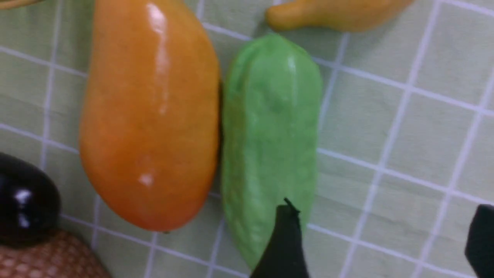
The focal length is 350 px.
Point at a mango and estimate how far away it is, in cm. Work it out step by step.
Position in the image: (150, 116)
Opposite edges: (81, 114), (219, 116)
Apparent size = √((219 - 81)² + (116 - 114)²) = 138 px
Physical size ≈ 6.5 cm
Distance = focal length · physical size / apparent size = 350 · 6.5 / 138 = 16.5 cm
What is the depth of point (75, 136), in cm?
22.6
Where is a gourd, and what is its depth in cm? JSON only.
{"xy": [270, 127], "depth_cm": 16.5}
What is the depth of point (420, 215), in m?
0.208
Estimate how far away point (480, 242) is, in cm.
10.7
